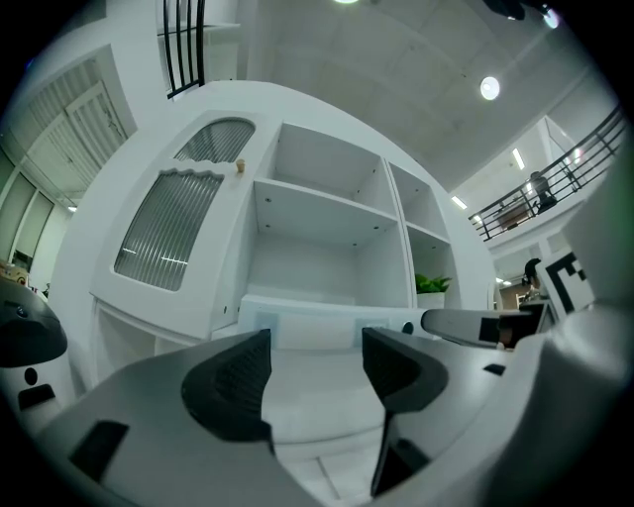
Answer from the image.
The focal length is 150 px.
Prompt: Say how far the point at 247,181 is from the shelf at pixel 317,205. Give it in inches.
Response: Roughly 7.0 inches

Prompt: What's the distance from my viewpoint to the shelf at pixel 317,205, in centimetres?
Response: Roughly 37.4 centimetres

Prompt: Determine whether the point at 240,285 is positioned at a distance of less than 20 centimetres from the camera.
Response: No

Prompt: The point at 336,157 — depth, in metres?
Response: Roughly 0.552 metres

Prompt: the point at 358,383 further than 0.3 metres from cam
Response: Yes

